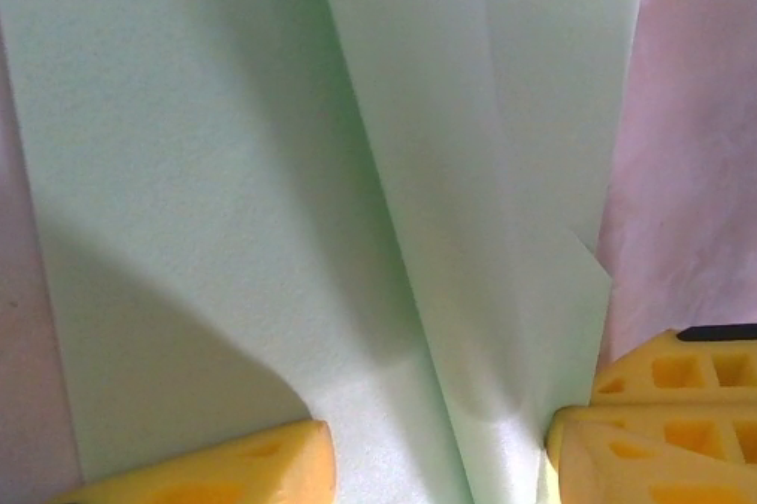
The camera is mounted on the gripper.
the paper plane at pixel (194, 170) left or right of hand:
left
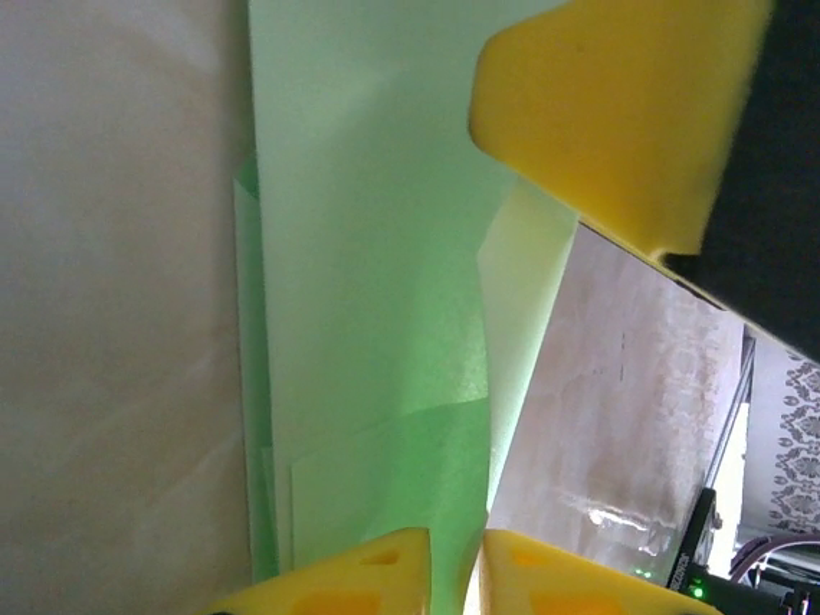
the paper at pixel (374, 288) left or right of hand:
left
